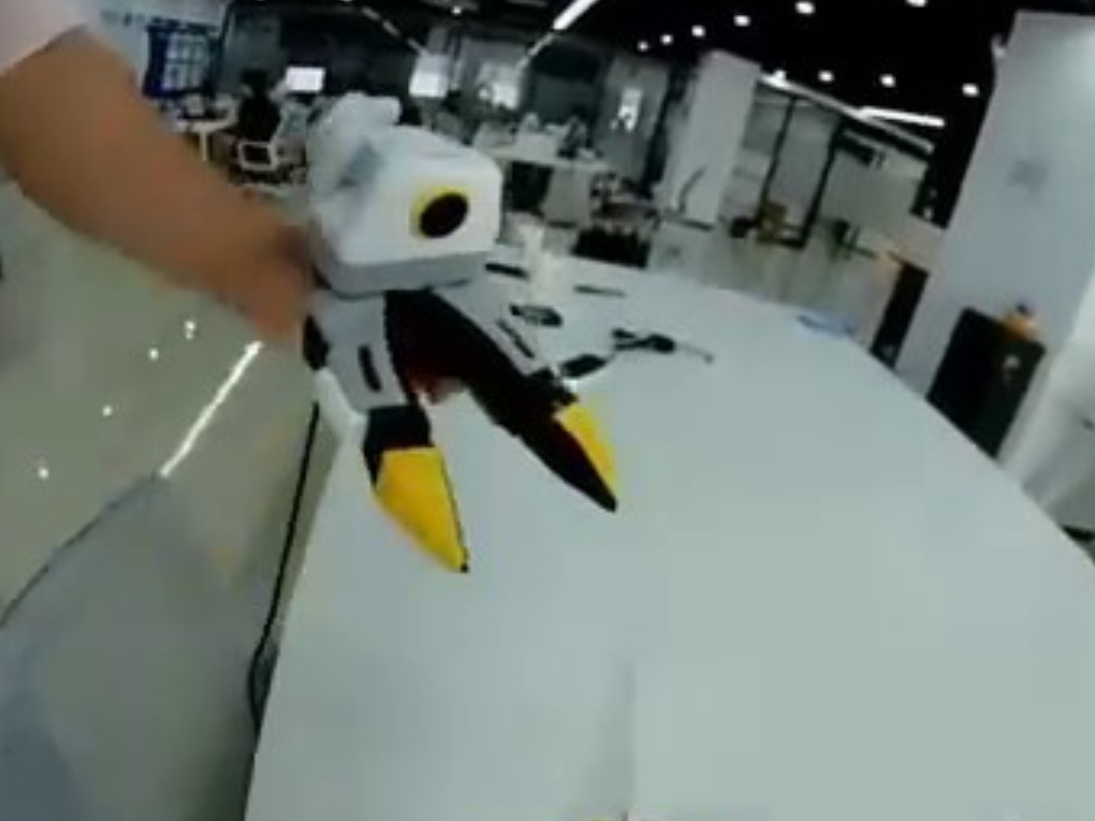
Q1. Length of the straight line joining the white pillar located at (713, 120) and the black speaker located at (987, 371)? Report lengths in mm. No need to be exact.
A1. roughly 4543 mm

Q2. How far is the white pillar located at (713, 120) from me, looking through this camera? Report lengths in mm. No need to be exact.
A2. roughly 5778 mm

